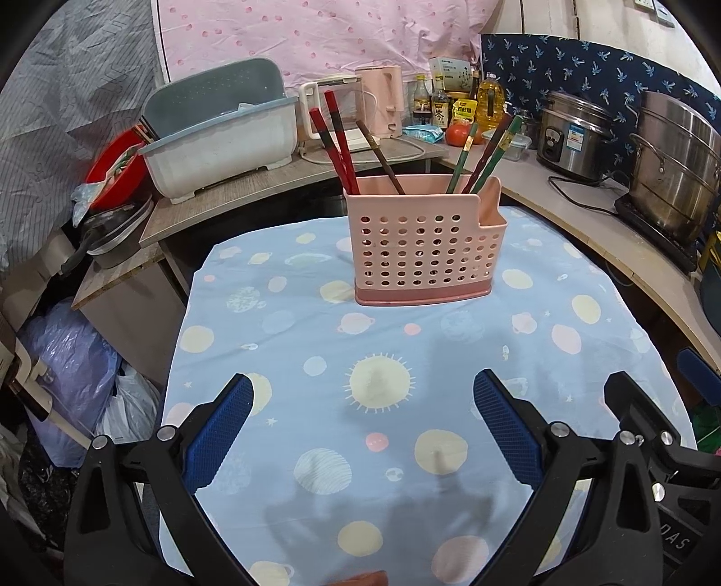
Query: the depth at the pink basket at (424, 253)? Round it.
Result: 30 cm
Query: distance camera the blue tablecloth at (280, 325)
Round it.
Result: 34 cm
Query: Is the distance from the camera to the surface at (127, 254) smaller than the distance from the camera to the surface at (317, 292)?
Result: No
